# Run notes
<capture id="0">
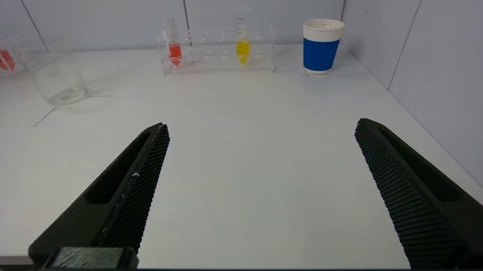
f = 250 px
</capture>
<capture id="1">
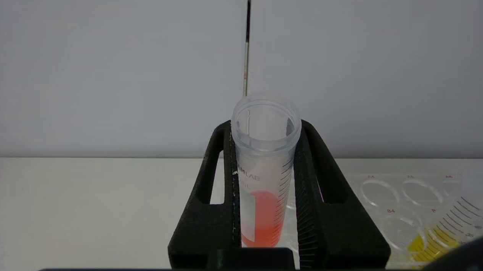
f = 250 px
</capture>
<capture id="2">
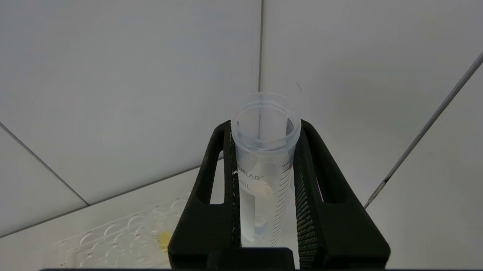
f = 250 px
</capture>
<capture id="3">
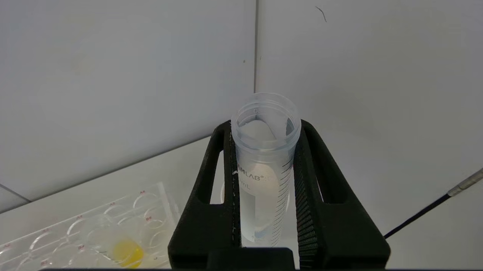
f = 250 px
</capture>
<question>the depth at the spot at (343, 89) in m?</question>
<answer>0.239</answer>
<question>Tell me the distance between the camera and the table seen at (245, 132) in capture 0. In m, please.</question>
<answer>0.359</answer>
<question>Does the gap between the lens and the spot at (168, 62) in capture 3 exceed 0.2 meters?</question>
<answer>yes</answer>
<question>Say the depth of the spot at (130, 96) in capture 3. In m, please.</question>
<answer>0.338</answer>
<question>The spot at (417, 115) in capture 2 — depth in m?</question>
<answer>0.212</answer>
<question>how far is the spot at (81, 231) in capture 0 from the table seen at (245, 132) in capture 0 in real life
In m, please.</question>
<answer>0.297</answer>
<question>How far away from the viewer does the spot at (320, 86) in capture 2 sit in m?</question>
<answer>0.321</answer>
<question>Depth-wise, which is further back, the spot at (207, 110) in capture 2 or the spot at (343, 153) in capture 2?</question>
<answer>spot at (207, 110) in capture 2</answer>
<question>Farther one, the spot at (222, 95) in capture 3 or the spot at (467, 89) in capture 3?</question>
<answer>spot at (222, 95) in capture 3</answer>
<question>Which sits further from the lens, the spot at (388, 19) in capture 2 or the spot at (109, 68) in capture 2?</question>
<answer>spot at (109, 68) in capture 2</answer>
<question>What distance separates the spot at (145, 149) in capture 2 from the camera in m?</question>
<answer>0.479</answer>
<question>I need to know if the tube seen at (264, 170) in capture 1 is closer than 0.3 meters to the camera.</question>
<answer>yes</answer>
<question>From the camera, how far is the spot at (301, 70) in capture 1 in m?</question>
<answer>0.280</answer>
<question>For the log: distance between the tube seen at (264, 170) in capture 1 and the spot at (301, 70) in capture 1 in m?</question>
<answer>0.191</answer>
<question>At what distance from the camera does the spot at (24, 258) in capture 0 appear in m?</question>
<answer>0.221</answer>
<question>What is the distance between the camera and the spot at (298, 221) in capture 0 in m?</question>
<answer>0.239</answer>
